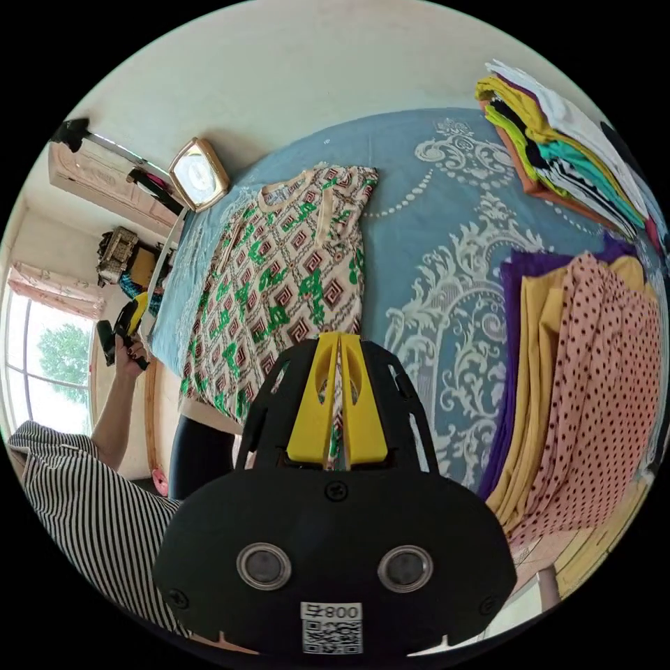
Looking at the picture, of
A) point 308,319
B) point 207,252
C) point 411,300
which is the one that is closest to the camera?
point 411,300

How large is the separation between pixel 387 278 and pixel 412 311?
0.307 ft

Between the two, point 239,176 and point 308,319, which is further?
point 239,176

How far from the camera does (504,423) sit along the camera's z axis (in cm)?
23.7

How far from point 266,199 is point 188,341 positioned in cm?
72.5

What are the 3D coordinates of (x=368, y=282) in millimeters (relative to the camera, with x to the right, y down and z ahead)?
(68, -130, 422)

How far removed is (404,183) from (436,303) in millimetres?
372

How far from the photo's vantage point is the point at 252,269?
630mm

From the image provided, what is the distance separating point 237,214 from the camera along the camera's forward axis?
0.805 meters

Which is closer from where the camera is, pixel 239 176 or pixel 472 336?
pixel 472 336

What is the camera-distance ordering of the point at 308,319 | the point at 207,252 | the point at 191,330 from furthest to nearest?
the point at 207,252
the point at 191,330
the point at 308,319

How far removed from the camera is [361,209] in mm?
448

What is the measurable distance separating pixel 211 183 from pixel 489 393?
5.762 ft

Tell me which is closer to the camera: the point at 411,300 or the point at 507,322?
the point at 507,322

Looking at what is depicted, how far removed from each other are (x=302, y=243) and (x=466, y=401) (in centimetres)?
56.3

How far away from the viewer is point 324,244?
47.9 centimetres

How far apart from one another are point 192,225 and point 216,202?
32.9 cm

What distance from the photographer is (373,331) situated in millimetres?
395

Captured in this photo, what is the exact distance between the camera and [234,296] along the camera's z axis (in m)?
0.636

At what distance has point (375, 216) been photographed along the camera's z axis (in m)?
0.444

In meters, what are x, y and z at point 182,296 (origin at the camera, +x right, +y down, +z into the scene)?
(-0.928, -0.262, 0.938)

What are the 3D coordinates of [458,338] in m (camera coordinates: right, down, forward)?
(0.218, -0.005, 0.316)

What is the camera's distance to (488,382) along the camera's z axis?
0.276 m
